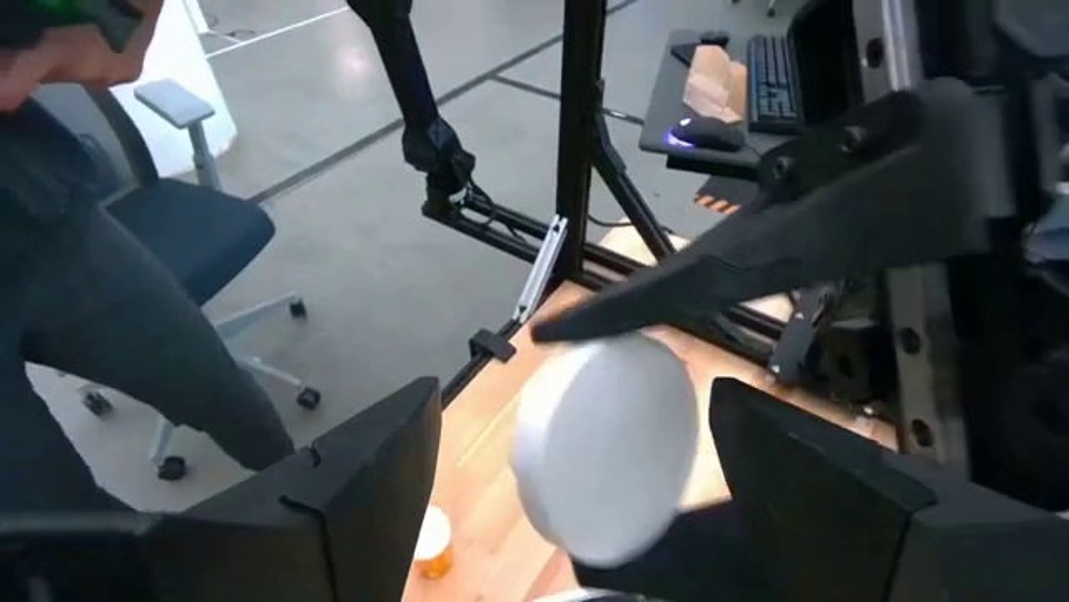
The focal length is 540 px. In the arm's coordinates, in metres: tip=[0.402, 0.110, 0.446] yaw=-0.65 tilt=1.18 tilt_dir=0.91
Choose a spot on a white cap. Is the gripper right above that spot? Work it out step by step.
White cap: pixel (607, 425)
Spot straight below the gripper: (582, 396)
Gap right in the image ≈ 0.003 m
Gap up in the image ≈ -0.012 m
Image right, in the arm's axes = (cos(yaw), sin(yaw)) = (cos(-0.65), sin(-0.65)) = (0.796, -0.605)
Image up, in the arm's axes = (-sin(yaw), cos(yaw)) = (0.605, 0.796)
Move = gap right · image right + gap up · image up = 0.003 · (0.796, -0.605) + (-0.012) · (0.605, 0.796) = (-0.005, -0.011) m
New position = tip + move = (0.402, 0.110) + (-0.005, -0.011) = (0.397, 0.099) m
Distance to move = √((-0.005)² + (-0.011)²) = 0.012 m
Lined up (within 0.02 m)? 0.012 < 0.02, so yes
